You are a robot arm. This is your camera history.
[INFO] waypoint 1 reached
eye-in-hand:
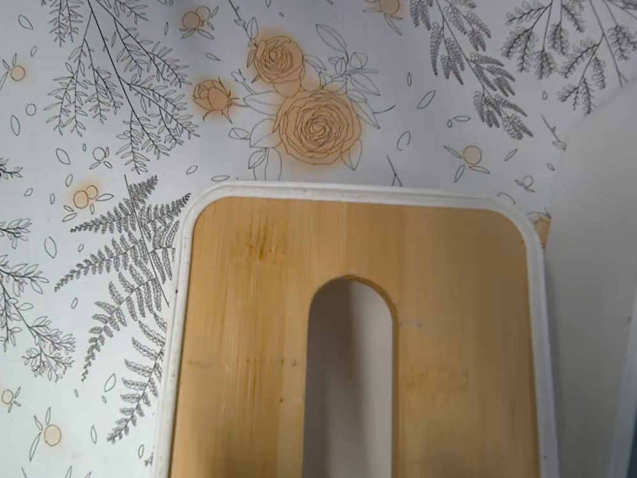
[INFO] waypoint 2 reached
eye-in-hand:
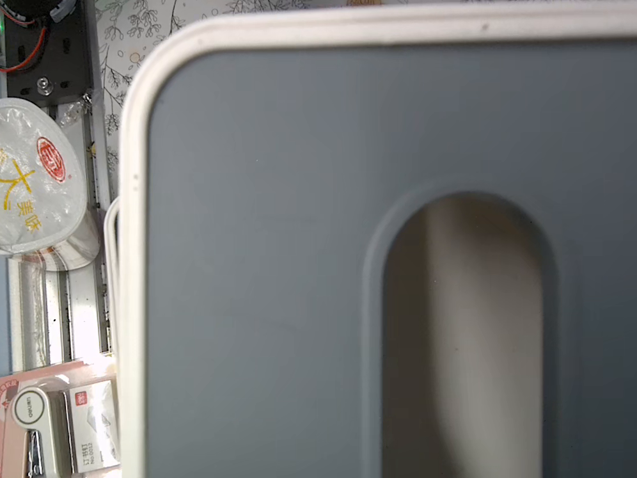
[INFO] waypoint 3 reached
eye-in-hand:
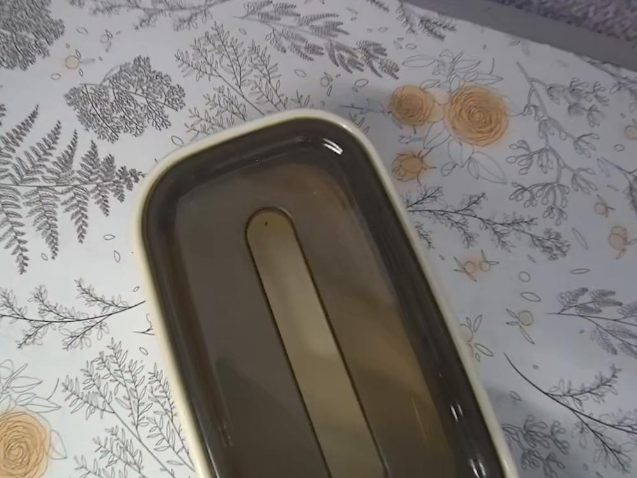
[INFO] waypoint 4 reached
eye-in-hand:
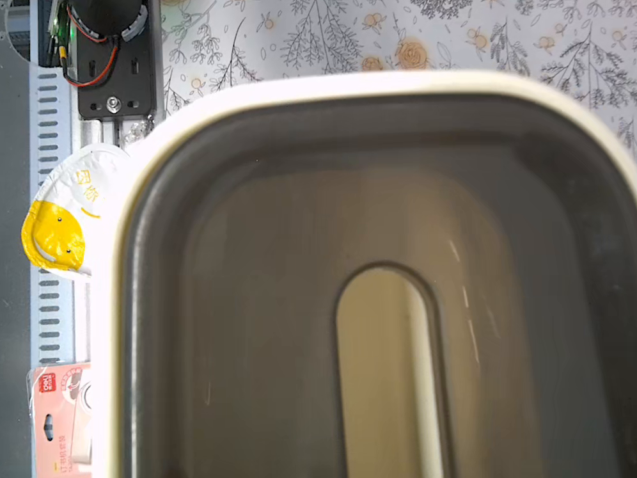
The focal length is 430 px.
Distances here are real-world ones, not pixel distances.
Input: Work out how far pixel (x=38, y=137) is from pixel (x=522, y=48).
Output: I'd say 18.5 in.
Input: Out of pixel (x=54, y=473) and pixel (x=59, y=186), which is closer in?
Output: Closer: pixel (x=59, y=186)
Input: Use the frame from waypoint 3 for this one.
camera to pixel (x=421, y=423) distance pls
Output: Roughly 6.9 in from the viewpoint.
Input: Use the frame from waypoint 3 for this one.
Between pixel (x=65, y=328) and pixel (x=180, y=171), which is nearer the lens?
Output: Pixel (x=180, y=171) is closest.
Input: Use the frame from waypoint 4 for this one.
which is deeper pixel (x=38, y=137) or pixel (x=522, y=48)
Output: Pixel (x=522, y=48) sits farther back.
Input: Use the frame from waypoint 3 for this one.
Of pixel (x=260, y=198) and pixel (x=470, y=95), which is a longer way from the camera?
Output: It's pixel (x=470, y=95).
